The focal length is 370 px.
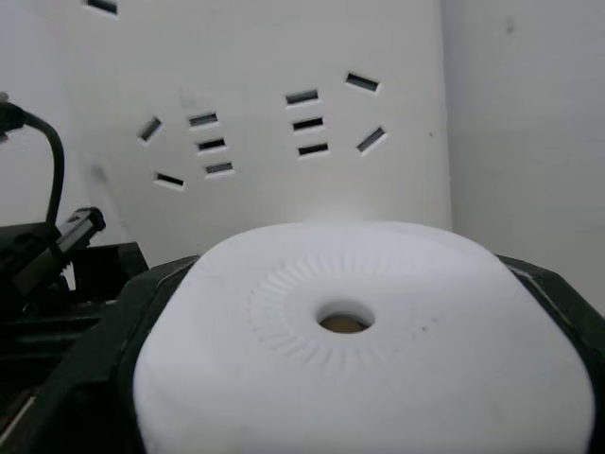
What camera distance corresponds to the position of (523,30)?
141 millimetres

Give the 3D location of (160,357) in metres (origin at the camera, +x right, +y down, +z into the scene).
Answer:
(-0.024, 0.021, 0.060)

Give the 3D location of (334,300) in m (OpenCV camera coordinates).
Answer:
(0.006, 0.014, 0.071)

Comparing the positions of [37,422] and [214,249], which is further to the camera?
[214,249]

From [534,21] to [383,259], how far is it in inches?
5.06

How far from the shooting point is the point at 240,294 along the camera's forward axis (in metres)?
0.068

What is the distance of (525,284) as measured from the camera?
0.235 ft

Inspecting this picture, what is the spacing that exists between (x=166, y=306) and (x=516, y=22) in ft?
0.524

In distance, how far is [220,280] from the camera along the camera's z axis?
0.071 metres

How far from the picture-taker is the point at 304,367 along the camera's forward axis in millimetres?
61

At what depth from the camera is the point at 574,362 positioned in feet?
0.204

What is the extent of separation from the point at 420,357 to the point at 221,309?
36 millimetres

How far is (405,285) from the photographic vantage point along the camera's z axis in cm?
7.0

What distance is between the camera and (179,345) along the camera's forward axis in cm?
6.1

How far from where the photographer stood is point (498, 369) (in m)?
0.061

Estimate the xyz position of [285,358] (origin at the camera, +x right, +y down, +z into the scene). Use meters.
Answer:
(-0.003, 0.022, 0.062)

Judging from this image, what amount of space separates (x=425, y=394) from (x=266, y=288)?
0.033 metres
